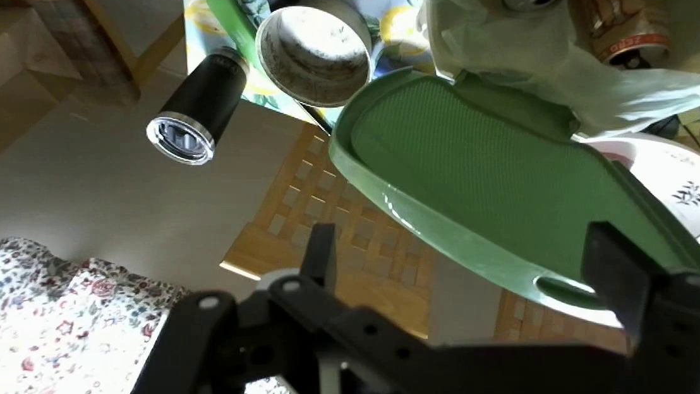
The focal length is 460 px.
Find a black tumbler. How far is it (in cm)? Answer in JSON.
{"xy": [186, 128], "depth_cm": 63.4}
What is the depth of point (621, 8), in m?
0.377
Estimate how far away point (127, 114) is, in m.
1.633
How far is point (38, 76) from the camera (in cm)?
129.8
